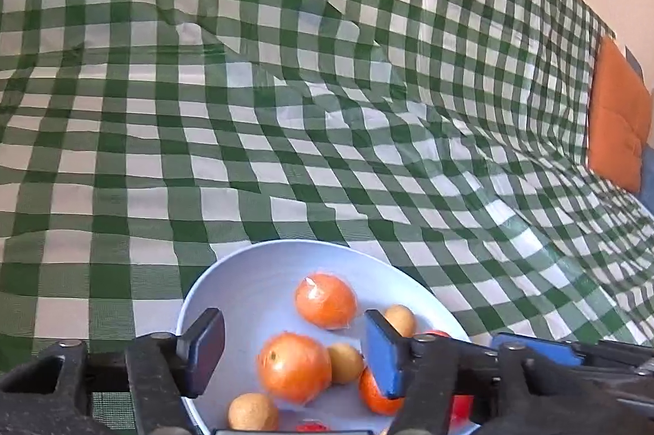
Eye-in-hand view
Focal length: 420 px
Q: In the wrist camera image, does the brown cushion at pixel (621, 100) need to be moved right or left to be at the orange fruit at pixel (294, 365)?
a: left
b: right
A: a
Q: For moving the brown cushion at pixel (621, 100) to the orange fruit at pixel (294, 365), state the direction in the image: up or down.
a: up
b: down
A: b
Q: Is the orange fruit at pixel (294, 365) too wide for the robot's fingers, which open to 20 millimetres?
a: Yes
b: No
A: a
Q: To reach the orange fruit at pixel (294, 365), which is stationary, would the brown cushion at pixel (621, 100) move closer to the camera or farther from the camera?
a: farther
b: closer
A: b
